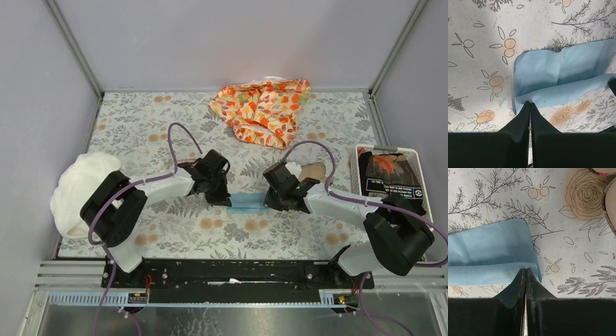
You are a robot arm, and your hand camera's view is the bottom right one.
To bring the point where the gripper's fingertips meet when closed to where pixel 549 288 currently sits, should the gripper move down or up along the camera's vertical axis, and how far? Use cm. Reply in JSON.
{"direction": "down", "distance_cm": 2.1}

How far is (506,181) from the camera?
138 mm

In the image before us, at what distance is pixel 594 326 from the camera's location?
0.099 feet

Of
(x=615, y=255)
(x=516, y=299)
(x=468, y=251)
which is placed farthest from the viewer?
(x=468, y=251)

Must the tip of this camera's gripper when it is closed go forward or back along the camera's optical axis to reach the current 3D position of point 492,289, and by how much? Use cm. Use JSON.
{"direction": "forward", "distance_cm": 4.8}

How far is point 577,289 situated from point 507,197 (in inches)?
4.64

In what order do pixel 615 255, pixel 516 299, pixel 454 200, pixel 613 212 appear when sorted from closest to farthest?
1. pixel 516 299
2. pixel 613 212
3. pixel 615 255
4. pixel 454 200

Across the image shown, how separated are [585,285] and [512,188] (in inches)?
4.74

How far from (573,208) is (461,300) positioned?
12.2 cm

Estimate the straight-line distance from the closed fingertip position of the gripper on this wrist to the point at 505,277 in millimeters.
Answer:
32

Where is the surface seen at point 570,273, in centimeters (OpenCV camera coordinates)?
(4.0, 2.2, 15.7)

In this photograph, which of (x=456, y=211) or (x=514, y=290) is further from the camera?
(x=456, y=211)

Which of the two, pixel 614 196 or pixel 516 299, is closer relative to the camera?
pixel 516 299

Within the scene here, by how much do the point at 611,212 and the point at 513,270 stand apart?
4.14 inches

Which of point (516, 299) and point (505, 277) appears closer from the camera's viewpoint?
point (516, 299)

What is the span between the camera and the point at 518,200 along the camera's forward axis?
142 mm

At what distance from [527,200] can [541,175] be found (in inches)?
0.92

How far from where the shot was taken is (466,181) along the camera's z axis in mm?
148

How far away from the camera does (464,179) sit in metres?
0.148

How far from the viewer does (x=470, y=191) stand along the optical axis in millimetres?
151

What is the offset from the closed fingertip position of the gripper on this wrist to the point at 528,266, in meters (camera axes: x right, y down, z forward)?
(0.002, -0.004, 0.013)

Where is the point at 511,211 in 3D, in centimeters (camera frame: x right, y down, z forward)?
(-2.0, -4.0, 14.8)

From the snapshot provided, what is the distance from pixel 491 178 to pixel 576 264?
11.6 centimetres

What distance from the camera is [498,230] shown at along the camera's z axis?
160 mm

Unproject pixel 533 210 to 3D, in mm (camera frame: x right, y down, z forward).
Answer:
(2, -39, 142)

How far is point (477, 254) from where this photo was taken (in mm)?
180

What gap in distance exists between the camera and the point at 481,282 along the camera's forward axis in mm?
188
